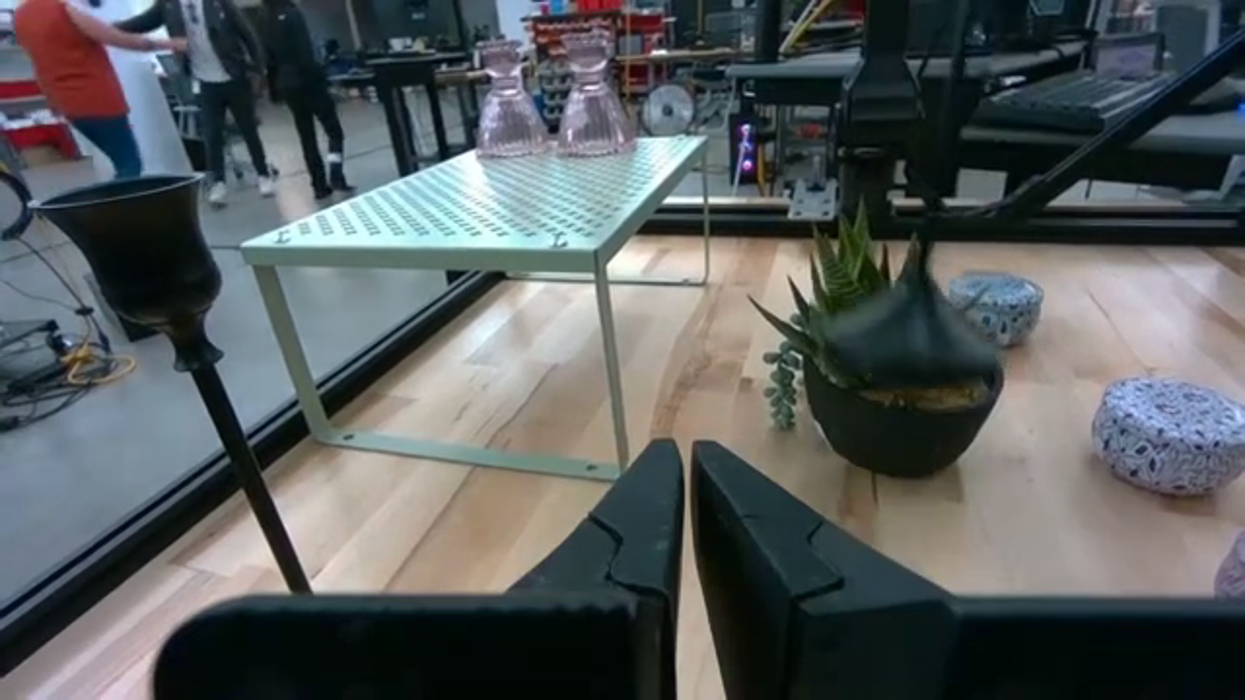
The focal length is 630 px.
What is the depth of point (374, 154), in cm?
356.2
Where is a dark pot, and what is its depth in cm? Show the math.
Pixel: (901, 440)
Edges: (816, 418), (981, 423)
Size in the image = √((981 − 816)² + (423 − 418)²) = 165 px
Physical size ≈ 8.5 cm
Distance from the camera = focal length × physical size ÷ size in the image = 630 × 8.5 ÷ 165 = 32.5 cm
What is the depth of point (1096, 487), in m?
0.335
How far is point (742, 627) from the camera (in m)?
0.075
